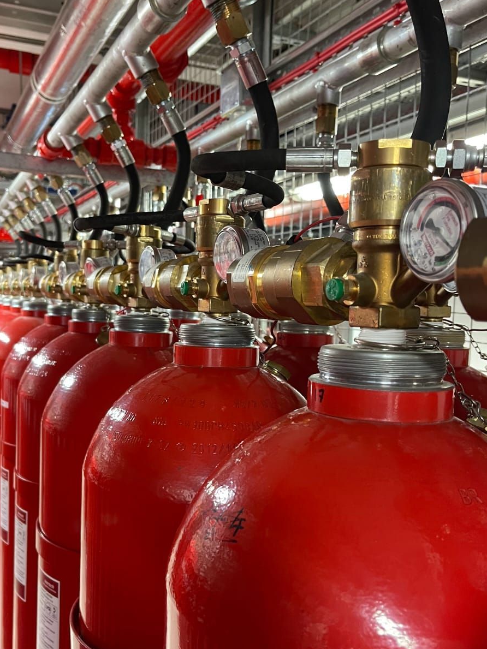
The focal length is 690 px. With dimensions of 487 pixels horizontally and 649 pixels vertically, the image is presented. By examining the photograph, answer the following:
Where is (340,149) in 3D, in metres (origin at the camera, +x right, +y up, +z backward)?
(0.08, 0.14, -0.57)

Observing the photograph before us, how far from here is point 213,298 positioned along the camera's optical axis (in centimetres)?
79

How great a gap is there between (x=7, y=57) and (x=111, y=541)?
243cm

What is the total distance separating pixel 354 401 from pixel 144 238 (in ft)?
2.20

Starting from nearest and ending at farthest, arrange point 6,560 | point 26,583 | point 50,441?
point 50,441 → point 26,583 → point 6,560

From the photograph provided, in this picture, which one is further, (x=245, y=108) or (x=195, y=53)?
(x=195, y=53)

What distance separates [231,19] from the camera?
0.79 metres

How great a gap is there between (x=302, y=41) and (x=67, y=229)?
2.18 metres

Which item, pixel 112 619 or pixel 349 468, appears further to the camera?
pixel 112 619

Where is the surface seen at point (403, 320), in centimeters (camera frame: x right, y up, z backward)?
(11, 0, -50)

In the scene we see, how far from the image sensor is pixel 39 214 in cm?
248

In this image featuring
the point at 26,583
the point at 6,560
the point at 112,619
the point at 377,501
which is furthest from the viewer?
the point at 6,560

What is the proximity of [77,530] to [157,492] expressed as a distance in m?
0.34

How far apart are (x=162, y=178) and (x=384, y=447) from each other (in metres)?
1.32

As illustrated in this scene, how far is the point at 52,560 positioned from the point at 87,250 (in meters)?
0.60

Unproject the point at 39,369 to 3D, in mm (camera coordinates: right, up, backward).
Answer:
(-364, -80, -1216)

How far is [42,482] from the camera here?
100 cm

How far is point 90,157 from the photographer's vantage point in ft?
4.85

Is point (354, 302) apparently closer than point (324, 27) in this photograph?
Yes

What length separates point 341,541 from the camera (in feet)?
1.26

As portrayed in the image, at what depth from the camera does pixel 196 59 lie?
6.88 ft

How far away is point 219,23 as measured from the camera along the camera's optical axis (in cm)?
80

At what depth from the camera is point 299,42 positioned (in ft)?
5.70
